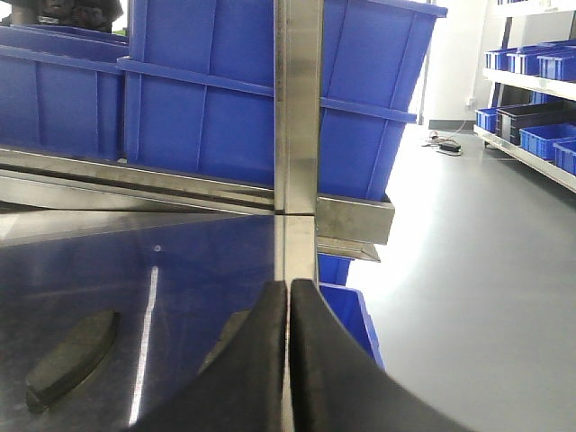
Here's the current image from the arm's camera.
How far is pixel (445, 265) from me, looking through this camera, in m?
It's 2.427 meters away.

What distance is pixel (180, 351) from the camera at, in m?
Roughly 0.376 meters from the viewpoint.

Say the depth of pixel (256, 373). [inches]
Pixel (256, 373) sits about 2.9 inches away.

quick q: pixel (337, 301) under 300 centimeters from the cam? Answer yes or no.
Yes.

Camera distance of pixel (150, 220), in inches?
Roughly 25.4 inches from the viewpoint.

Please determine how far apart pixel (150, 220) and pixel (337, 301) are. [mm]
Around 803 millimeters, point to point.

